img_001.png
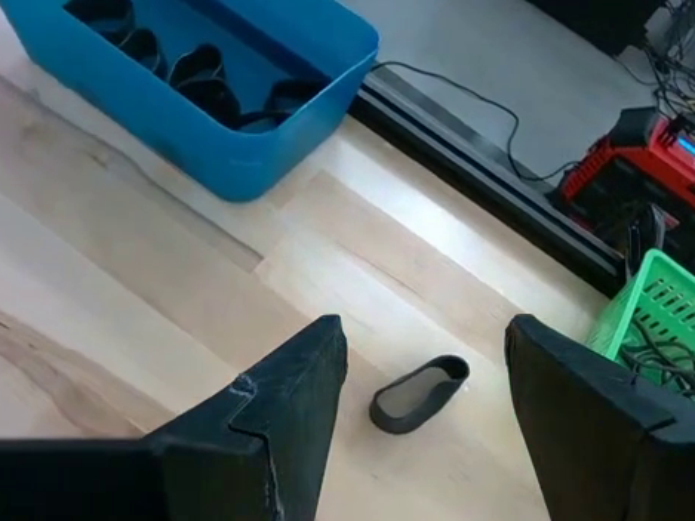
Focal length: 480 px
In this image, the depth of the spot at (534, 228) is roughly 31.4 cm.
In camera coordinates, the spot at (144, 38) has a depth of 29.7 cm.
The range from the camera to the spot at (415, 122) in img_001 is 32.3 cm.
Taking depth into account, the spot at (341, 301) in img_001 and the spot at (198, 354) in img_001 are 7.7 cm apart.
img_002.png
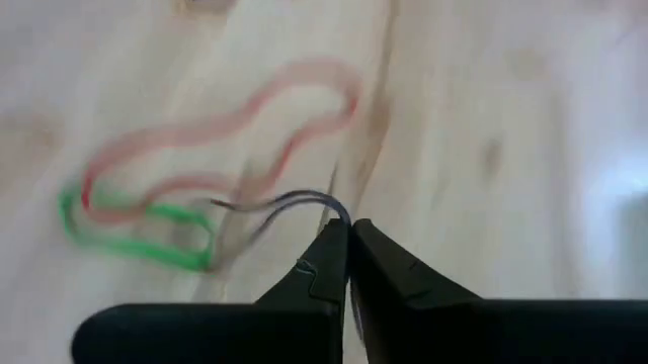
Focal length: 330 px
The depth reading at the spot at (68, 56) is 17.0 cm.
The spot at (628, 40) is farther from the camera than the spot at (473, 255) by 7.1 cm.
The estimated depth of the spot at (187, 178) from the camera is 15.2 cm.
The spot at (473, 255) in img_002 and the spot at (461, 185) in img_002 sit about 3.5 cm from each other.
